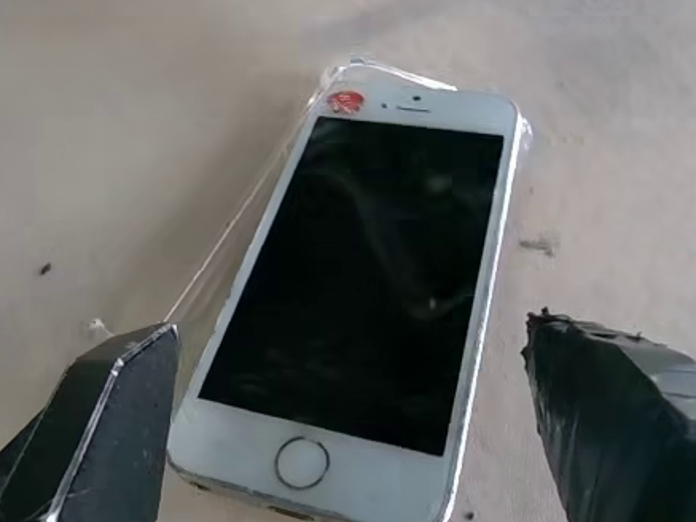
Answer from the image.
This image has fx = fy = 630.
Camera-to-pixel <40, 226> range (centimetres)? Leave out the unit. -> 17
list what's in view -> white smartphone, two dark gripper fingers, pale surface
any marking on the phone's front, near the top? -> There's a small red sticker or mark in the top left corner.
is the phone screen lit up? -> no, it's dark
